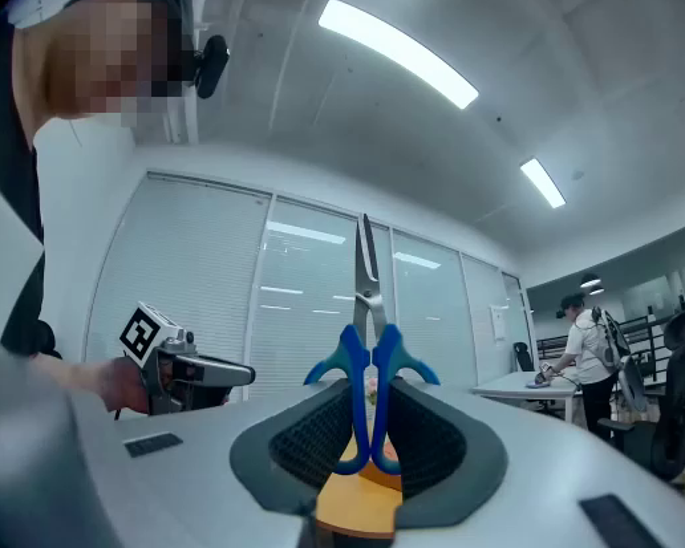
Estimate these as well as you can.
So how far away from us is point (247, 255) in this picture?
Estimated at 1.34 m.

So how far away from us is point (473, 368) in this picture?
Estimated at 1.78 m.

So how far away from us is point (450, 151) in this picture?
Estimated at 2.24 m.

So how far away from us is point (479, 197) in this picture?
Estimated at 2.88 m.

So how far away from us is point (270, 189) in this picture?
Estimated at 1.54 m.

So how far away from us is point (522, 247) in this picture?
Estimated at 3.16 m.

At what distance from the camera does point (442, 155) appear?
I'd estimate 2.31 m.

